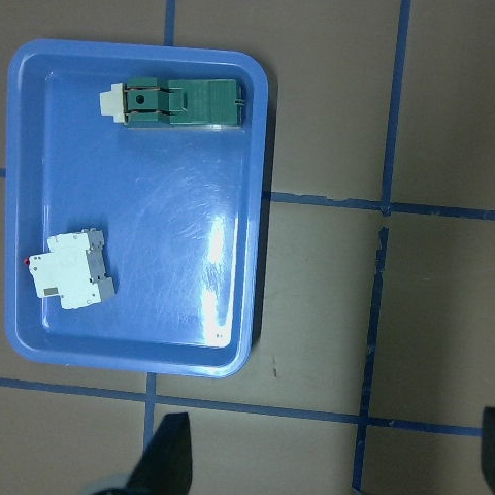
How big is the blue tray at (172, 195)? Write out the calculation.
True size ≈ 33.5 cm
Edges: (119, 368), (140, 45)
Apparent size = √((140 - 119)² + (368 - 45)²) = 324 px
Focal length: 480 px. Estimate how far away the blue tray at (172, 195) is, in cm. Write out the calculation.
Depth = focal length × true size / apparent size = 480 × 33.5 / 324 = 49.6 cm
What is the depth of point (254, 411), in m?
0.538
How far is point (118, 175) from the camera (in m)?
0.513
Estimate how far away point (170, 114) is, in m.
0.474
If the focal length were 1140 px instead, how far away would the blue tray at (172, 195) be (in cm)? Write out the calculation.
Depth = focal length × true size / apparent size = 1140 × 33.5 / 324 = 117.9 cm
